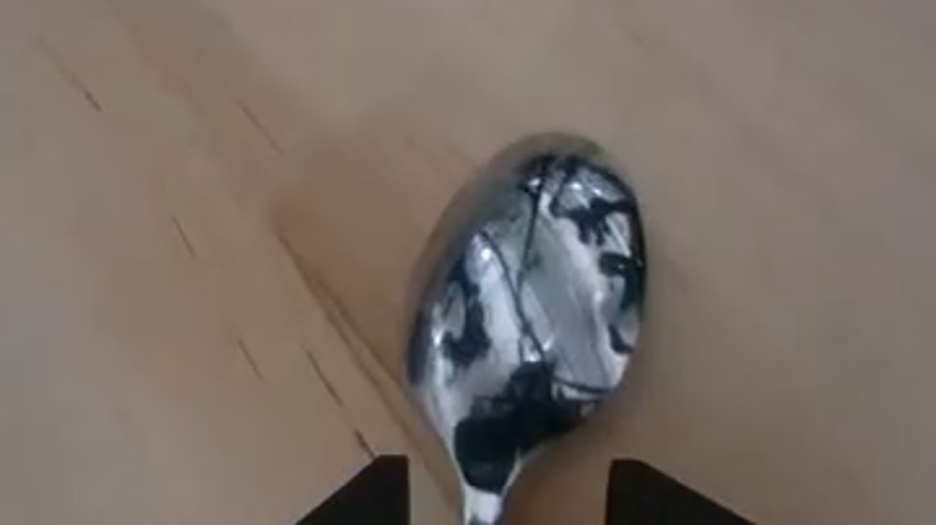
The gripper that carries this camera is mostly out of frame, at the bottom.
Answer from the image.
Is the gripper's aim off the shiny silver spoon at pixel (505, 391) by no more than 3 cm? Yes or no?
yes

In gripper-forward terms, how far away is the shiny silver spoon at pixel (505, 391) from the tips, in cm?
0.8 cm

